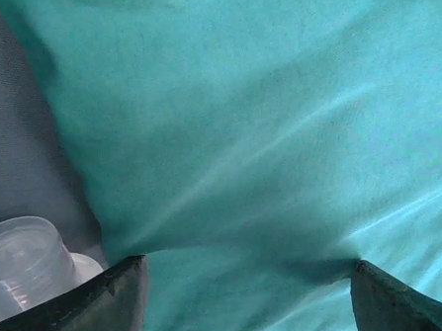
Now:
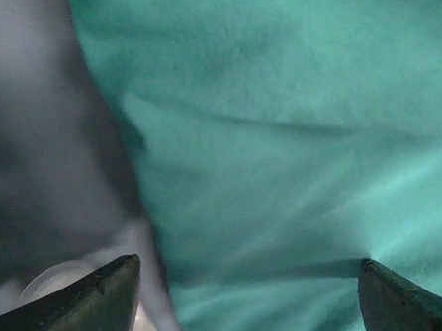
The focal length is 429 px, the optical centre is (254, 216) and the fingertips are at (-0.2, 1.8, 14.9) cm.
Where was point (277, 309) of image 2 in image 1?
[230, 272]
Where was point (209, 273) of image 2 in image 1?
[148, 227]
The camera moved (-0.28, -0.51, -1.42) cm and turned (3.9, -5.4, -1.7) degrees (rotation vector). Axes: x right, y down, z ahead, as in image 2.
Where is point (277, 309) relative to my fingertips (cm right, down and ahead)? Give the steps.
In image 1: (230, 272)
Lens distortion: small
Without the rotation = (230, 272) rotated by (-3.9, 5.4, 1.7) degrees = (268, 302)
Shift in x = 268 - 277 = -9 px, too small to triangulate
Depth by eye ≈ 16.5 cm
Right of the camera = (x - centre x) * depth / focal length = (277 - 254) * 16.5 / 429 = 0.9 cm
Down from the camera = (y - centre y) * depth / focal length = (309 - 216) * 16.5 / 429 = 3.6 cm
From the fingertips = (right, down, depth) - fingertips = (0.9, 3.6, 16.5) - (-0.2, 1.8, 14.9) = (1.1, 1.8, 1.6) cm
Between the fingers? no
